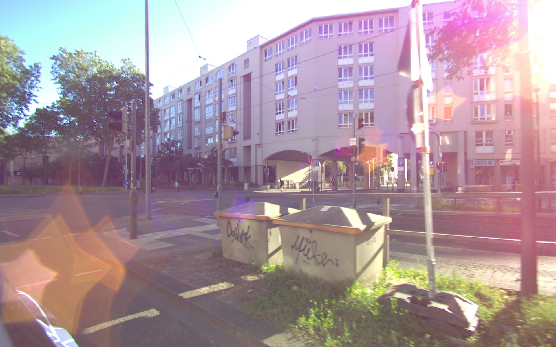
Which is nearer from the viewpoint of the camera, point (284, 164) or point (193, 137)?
point (284, 164)

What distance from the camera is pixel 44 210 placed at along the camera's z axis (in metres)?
14.9

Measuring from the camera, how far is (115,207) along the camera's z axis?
51.0 feet

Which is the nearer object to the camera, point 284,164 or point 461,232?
point 461,232

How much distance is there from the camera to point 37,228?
9.07m

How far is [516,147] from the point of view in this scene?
30.1 meters

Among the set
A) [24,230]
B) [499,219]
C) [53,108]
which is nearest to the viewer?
[24,230]

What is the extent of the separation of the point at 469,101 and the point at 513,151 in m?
6.64

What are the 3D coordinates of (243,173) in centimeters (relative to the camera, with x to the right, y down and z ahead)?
(-463, 10, 4478)

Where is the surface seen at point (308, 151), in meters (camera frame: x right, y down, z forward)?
(4.28, -2.60, 35.78)

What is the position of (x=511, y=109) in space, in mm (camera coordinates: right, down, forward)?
(26650, -6896, 32371)

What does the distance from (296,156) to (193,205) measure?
29.0m

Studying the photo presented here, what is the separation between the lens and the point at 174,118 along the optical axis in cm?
6202

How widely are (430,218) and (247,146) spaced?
116 feet

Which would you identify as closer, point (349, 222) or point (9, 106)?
point (349, 222)

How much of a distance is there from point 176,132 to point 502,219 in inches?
2353

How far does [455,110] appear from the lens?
3145cm

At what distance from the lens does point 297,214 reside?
11.8 m

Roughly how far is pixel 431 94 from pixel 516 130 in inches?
1434

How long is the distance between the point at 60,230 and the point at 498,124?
37.8 m

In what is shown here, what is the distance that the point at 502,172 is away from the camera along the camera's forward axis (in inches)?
1275

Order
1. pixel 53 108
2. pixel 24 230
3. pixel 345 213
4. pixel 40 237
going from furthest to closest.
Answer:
pixel 53 108
pixel 345 213
pixel 24 230
pixel 40 237

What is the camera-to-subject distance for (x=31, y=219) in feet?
36.2
